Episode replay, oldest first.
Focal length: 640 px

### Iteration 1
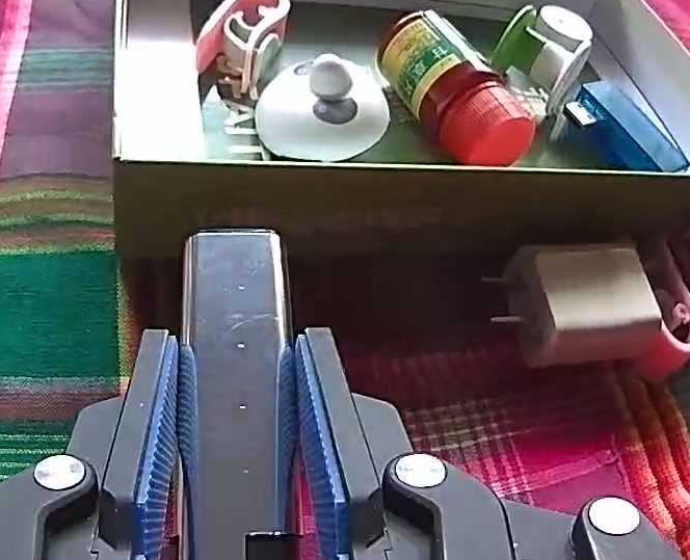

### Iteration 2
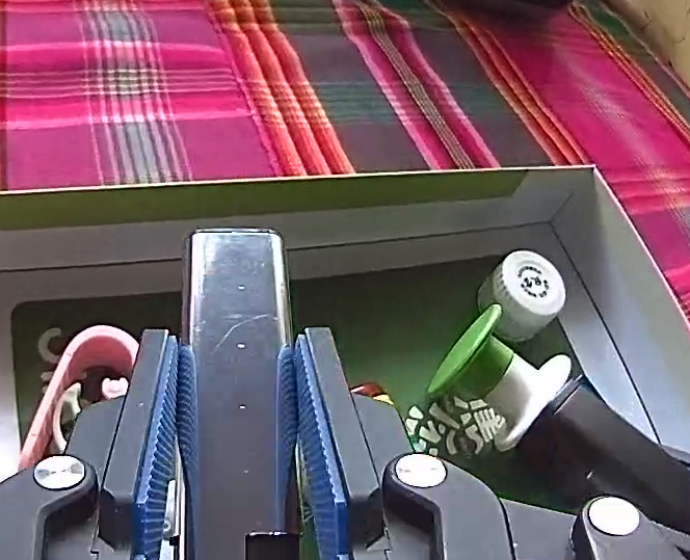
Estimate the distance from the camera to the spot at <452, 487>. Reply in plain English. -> The spot at <452, 487> sits 8.3 cm from the camera.
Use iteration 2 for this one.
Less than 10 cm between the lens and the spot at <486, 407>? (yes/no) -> No
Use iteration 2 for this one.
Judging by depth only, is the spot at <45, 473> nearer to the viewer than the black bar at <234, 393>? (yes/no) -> Yes
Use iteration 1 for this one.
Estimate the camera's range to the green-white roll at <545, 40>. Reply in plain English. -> Relative to the camera, the green-white roll at <545, 40> sits at a depth of 23.3 cm.
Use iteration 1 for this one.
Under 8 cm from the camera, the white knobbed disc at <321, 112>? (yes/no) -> No
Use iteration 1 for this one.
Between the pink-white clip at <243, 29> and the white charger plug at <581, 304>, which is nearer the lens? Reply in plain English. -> In the comparison between the white charger plug at <581, 304> and the pink-white clip at <243, 29>, the closer to the camera is the white charger plug.
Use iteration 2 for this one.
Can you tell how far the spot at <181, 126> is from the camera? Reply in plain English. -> The spot at <181, 126> has a depth from the camera of 23.2 cm.
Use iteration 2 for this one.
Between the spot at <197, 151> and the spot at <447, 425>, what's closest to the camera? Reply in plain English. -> Of the spot at <197, 151> and the spot at <447, 425>, the camera is closer to the spot at <447, 425>.
